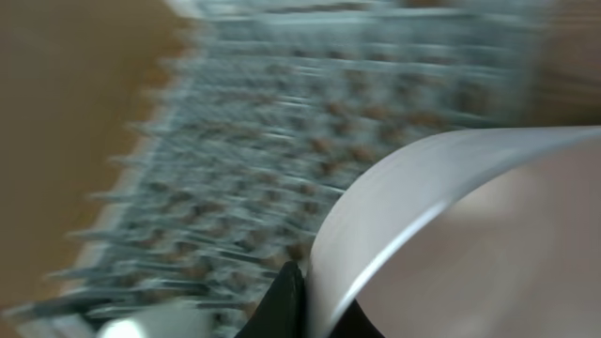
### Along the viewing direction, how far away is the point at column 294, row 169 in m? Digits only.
0.380

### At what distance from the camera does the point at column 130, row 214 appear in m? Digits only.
0.464

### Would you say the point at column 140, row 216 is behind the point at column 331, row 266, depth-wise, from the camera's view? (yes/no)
Yes

